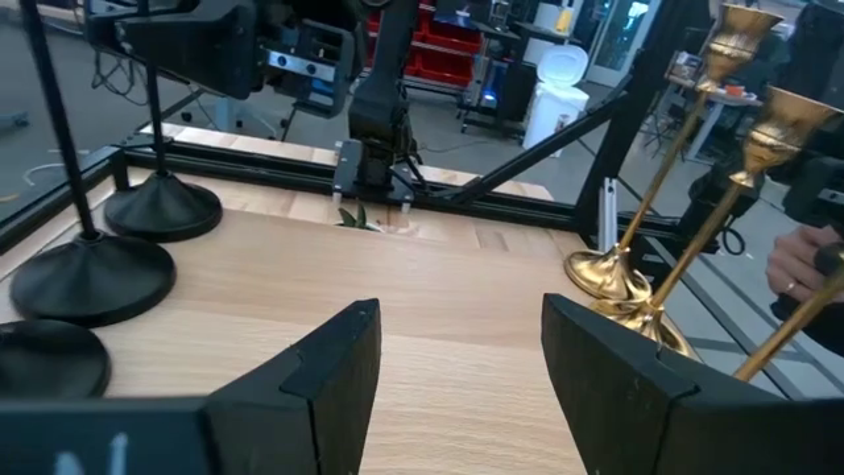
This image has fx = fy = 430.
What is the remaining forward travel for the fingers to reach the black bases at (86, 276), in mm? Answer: roughly 87 mm
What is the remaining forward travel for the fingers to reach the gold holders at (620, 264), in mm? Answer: roughly 201 mm
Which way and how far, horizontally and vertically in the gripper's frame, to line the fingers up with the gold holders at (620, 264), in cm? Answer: 13.7 cm right; 7.1 cm down
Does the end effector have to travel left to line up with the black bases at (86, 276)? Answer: yes
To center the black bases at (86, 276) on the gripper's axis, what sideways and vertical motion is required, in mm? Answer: 173 mm left; 30 mm down
